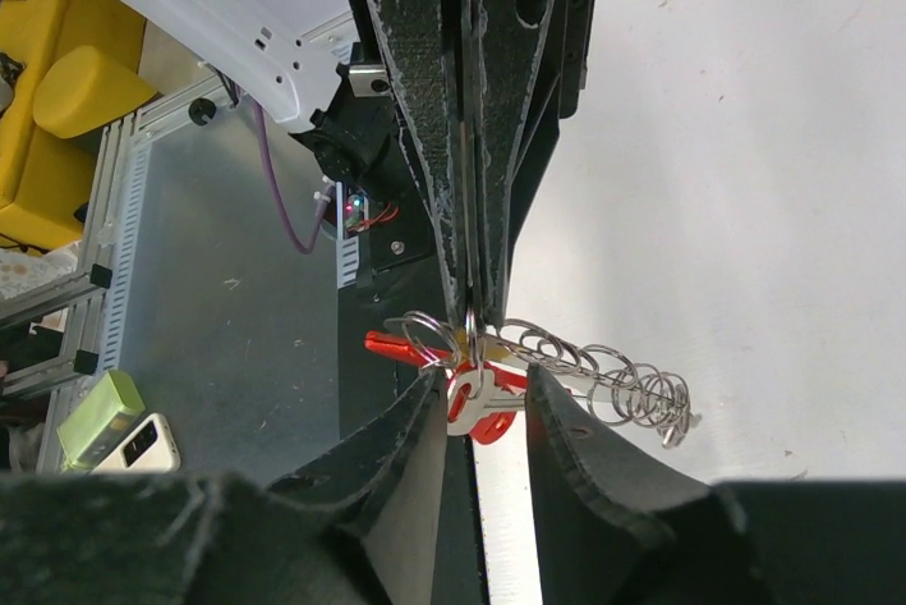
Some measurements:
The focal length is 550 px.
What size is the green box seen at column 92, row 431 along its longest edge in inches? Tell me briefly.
Roughly 4.6 inches at its longest.
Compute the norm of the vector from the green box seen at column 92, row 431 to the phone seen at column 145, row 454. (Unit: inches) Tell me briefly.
I get 3.2 inches.
